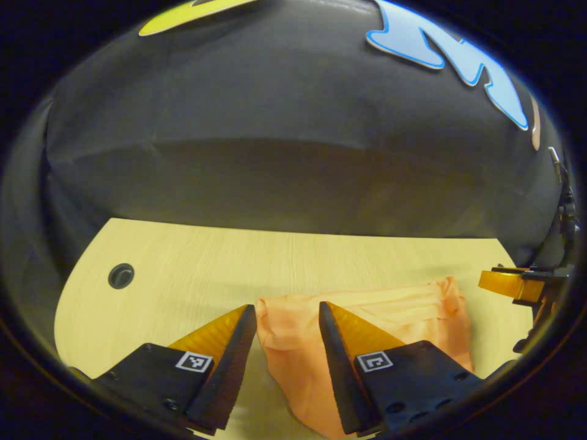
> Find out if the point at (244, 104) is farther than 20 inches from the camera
No
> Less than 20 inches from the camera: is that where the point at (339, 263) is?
Yes
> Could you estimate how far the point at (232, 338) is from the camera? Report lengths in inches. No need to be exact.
3 inches
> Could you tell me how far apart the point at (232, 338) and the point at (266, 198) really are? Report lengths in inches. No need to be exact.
10 inches
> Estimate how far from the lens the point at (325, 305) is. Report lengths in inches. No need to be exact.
5 inches
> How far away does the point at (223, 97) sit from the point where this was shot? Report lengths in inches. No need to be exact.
8 inches
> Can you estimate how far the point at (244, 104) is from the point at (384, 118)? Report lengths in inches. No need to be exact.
8 inches
